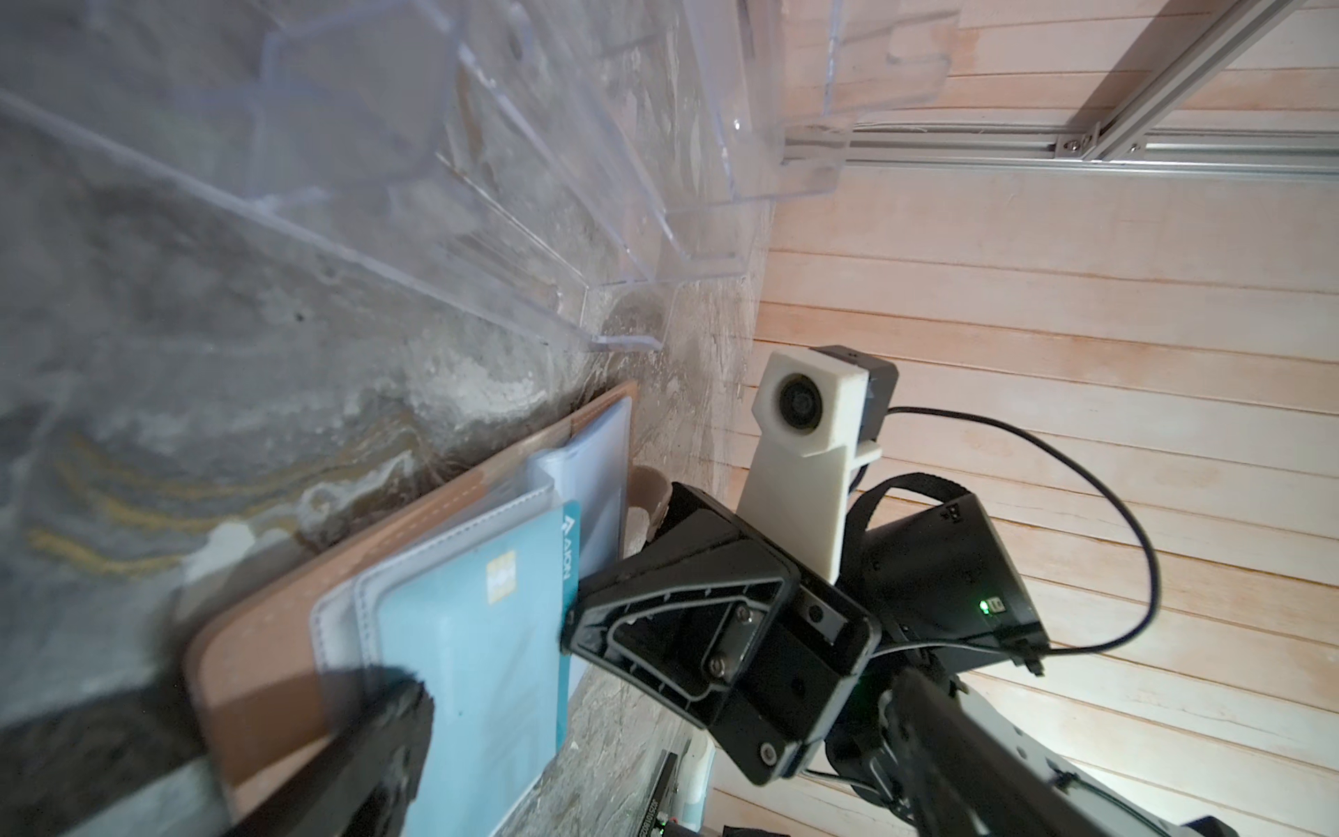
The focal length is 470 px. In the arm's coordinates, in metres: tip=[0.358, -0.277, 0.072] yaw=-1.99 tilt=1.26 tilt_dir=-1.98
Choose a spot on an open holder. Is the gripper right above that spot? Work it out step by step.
Open holder: at (261, 653)
Going straight down, the gripper lands at: (477, 638)
Offset right in the image ≈ -0.033 m
Offset up in the image ≈ 0.030 m, after correcting for the viewing angle (in raw pixels, the point is below the landing spot)
Image right, in the arm's axes = (cos(yaw), sin(yaw)) = (cos(-1.99), sin(-1.99)) = (-0.407, -0.913)
Image up, in the arm's axes = (-sin(yaw), cos(yaw)) = (0.913, -0.407)
Move = offset right × image right + offset up × image up = -0.033 × (-0.407, -0.913) + 0.030 × (0.913, -0.407) = (0.041, 0.018) m
New position = tip + move = (0.358, -0.277) + (0.041, 0.018) = (0.399, -0.259) m
Distance to move = √(0.041² + 0.018²) = 0.045 m
Lined up (within 0.02 m)? 0.045 ≥ 0.02, so no
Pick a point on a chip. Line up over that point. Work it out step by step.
Chip: at (501, 577)
Going straight down, the gripper lands at: (477, 638)
Offset right in the image ≈ 0.010 m
Offset up in the image ≈ 0.008 m
Image right, in the arm's axes = (cos(yaw), sin(yaw)) = (cos(-1.99), sin(-1.99)) = (-0.407, -0.913)
Image up, in the arm's axes = (-sin(yaw), cos(yaw)) = (0.913, -0.407)
Move = offset right × image right + offset up × image up = 0.010 × (-0.407, -0.913) + 0.008 × (0.913, -0.407) = (0.003, -0.012) m
New position = tip + move = (0.358, -0.277) + (0.003, -0.012) = (0.361, -0.289) m
Distance to move = √(0.003² + (-0.012)²) = 0.012 m
Lined up to begin with (within 0.02 m)? 0.012 < 0.02, so yes
